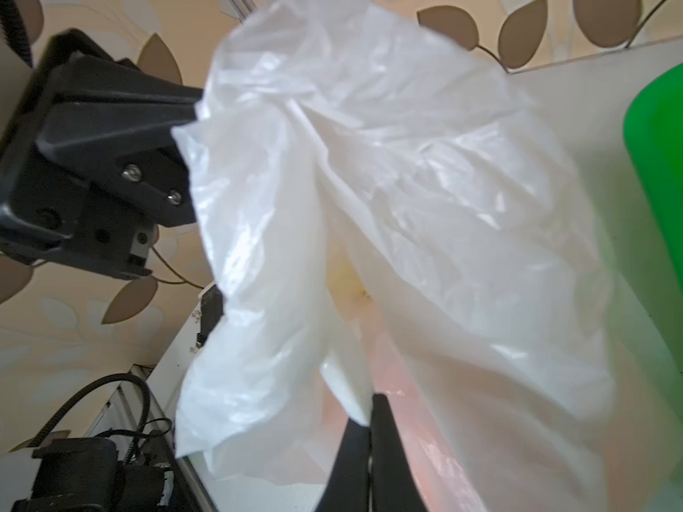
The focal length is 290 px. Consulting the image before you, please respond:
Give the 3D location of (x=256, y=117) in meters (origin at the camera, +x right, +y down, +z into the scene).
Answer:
(-0.019, -0.030, 0.068)

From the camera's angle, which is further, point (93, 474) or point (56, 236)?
point (93, 474)

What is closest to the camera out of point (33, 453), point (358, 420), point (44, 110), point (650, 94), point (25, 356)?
point (358, 420)

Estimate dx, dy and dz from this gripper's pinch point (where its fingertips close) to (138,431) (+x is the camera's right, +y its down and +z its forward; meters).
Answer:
(-0.320, 0.204, 0.384)

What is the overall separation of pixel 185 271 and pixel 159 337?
0.148 metres

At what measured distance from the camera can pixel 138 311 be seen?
0.657 m

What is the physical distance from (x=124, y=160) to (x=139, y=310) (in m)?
0.636

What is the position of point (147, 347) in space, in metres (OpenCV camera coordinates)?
(-0.426, 0.188, 0.682)

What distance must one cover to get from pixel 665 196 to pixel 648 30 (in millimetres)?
369

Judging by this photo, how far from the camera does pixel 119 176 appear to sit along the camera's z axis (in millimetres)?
138

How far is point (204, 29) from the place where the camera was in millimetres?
640

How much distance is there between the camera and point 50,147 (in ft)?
0.401

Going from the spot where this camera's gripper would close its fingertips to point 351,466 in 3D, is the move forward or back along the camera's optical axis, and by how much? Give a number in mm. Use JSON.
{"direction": "back", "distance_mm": 30}

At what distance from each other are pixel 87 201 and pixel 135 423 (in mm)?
555

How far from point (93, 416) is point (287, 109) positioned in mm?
816

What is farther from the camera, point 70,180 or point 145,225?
point 145,225

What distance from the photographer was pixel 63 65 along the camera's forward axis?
0.133m

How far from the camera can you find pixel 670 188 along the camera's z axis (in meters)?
0.162

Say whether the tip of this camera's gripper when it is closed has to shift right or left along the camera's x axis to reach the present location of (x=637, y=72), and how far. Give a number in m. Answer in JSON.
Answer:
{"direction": "right", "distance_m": 0.360}

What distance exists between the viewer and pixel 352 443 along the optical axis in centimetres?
7.2

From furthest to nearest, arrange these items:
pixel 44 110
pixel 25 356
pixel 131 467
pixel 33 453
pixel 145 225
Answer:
pixel 25 356
pixel 131 467
pixel 33 453
pixel 145 225
pixel 44 110

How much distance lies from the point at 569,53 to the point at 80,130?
581mm

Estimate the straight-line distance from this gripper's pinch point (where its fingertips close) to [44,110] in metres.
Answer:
0.169

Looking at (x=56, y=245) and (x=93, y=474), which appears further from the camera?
(x=93, y=474)

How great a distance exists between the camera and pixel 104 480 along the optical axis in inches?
13.64

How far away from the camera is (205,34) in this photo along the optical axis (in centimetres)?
64.4

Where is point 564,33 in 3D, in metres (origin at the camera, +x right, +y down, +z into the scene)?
(0.326, -0.304, 0.385)
